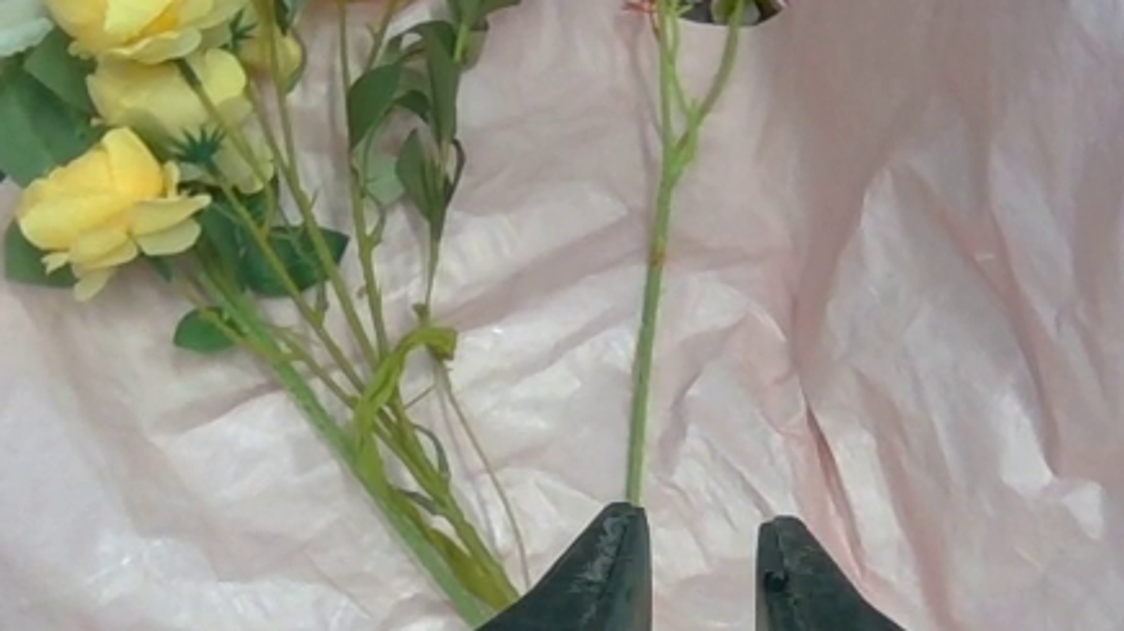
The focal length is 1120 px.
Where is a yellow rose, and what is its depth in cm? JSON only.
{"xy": [101, 212], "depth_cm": 36.3}
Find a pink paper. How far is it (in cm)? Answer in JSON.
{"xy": [58, 521], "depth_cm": 36.0}
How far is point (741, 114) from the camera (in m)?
0.53
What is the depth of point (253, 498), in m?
0.39
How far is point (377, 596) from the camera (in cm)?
38.8
